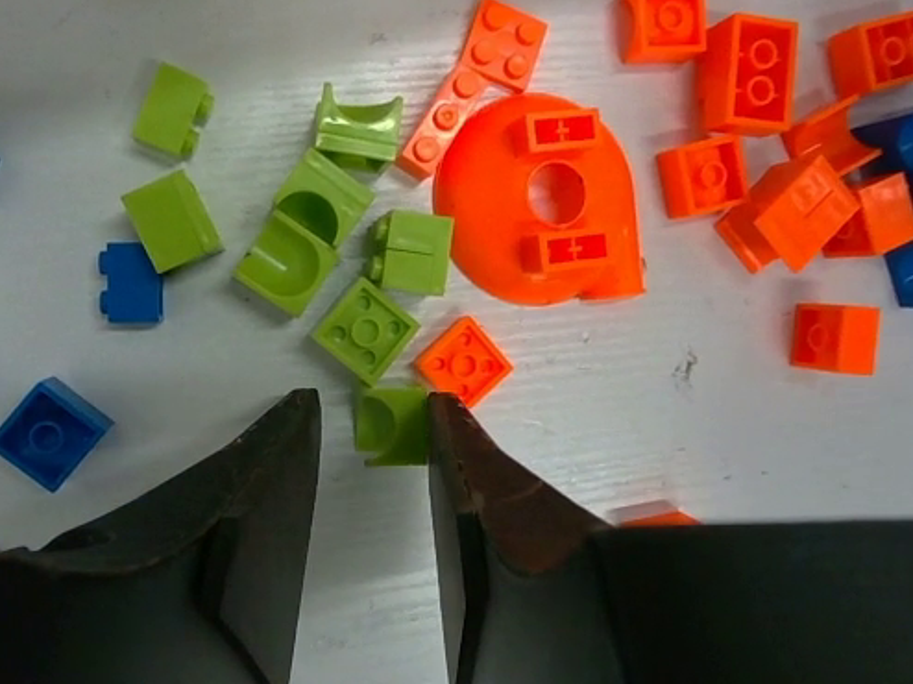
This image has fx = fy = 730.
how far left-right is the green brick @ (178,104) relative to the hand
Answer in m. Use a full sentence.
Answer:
The lateral move that lines the hand up with the green brick @ (178,104) is 0.04 m left.
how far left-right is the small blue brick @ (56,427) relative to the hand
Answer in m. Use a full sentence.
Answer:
The lateral move that lines the hand up with the small blue brick @ (56,427) is 0.06 m left.
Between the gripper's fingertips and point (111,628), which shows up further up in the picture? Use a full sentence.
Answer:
In the picture, the gripper's fingertips appear further up.
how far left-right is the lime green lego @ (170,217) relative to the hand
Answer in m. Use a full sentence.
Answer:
The lateral move that lines the hand up with the lime green lego @ (170,217) is 0.04 m left.
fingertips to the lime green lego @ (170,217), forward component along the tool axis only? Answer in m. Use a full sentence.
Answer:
Along the tool axis, the lime green lego @ (170,217) sits beyond the tool tip by 0.02 m.
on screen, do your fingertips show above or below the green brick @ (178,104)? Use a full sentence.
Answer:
In the image, the fingertips are below the green brick @ (178,104).
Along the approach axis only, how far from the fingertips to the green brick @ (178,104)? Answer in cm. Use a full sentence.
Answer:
To be level with the green brick @ (178,104), the gripper must still advance 4 cm.
